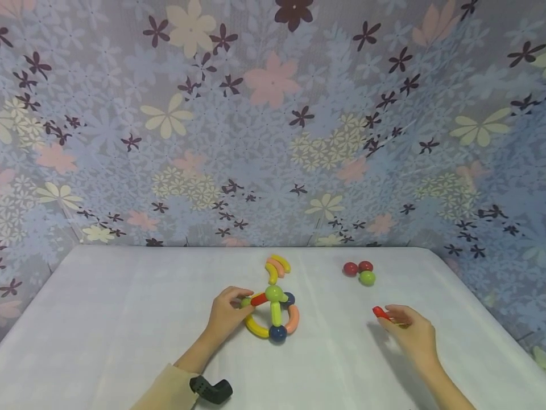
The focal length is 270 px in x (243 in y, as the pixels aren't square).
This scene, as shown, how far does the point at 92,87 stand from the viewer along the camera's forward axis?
1.396 feet

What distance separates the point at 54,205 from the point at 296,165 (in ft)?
1.899

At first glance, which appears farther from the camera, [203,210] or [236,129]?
[203,210]

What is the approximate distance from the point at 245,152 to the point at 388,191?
0.381 metres

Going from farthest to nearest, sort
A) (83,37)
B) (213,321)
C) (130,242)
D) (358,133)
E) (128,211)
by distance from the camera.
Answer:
1. (130,242)
2. (128,211)
3. (358,133)
4. (213,321)
5. (83,37)

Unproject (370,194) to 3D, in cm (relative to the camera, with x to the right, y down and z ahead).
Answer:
(23.2, -2.8, 69.0)

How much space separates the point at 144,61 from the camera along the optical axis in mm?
415

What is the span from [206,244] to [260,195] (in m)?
0.249

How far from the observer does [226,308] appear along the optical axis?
0.520 meters

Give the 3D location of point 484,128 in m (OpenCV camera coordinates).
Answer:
(0.424, -0.170, 0.602)

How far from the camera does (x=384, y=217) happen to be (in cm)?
76.5

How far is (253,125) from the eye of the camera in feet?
1.631

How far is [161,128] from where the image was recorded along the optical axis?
1.619 feet

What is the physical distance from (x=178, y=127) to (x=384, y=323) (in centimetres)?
55.8

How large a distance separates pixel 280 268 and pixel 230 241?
6.56 inches

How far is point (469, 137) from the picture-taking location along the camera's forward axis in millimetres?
623

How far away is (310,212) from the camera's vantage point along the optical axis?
0.692 meters

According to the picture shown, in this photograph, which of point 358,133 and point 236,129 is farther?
point 358,133

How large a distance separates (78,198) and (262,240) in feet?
1.554

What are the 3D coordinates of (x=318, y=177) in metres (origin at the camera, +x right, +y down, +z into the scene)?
(0.100, -0.067, 0.622)

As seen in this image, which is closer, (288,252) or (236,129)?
(236,129)

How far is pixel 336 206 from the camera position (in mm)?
700

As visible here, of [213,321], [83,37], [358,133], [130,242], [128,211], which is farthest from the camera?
[130,242]
